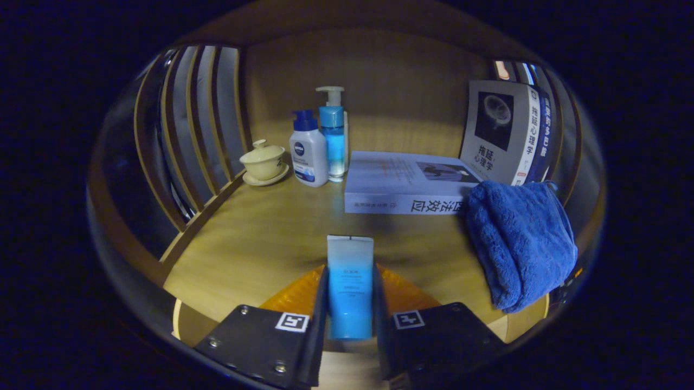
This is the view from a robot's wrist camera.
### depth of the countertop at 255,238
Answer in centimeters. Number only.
19.0

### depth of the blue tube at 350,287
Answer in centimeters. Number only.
10.8

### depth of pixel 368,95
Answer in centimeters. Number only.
26.8

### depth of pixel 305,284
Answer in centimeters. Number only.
10.3

